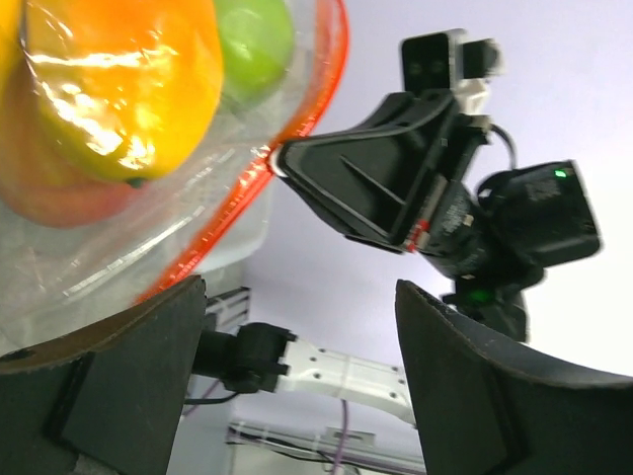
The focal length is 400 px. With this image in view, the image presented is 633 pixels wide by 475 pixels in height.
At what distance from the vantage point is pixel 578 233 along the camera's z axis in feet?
0.829

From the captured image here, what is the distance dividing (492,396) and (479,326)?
34 millimetres

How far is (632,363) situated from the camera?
0.753 meters

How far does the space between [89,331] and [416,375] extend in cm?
8.8

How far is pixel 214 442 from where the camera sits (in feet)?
2.441

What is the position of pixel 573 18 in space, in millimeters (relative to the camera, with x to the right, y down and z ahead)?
(496, -422, 759)

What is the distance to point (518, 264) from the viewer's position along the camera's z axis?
29.8 cm

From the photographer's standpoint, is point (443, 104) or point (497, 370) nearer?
point (497, 370)

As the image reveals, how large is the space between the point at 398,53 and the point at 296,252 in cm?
46.0

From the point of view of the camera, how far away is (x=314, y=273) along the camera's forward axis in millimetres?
835

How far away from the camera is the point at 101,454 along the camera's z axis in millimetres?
79

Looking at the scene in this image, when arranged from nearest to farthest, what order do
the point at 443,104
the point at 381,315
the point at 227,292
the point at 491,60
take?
the point at 443,104, the point at 491,60, the point at 227,292, the point at 381,315

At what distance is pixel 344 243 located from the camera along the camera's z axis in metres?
0.825

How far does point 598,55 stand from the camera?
0.754 metres

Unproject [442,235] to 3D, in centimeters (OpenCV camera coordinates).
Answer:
(8.2, -0.1, 25.9)

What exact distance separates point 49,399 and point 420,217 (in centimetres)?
19.0

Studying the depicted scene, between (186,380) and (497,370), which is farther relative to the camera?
(186,380)

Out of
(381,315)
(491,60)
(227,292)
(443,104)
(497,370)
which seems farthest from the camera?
(381,315)

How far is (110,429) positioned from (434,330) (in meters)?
0.077

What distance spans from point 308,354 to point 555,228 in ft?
1.131

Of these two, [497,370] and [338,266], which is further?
[338,266]

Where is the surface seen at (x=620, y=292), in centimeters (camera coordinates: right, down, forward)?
(58.5, 10.5, 75.5)

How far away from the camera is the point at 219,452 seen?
0.778 meters
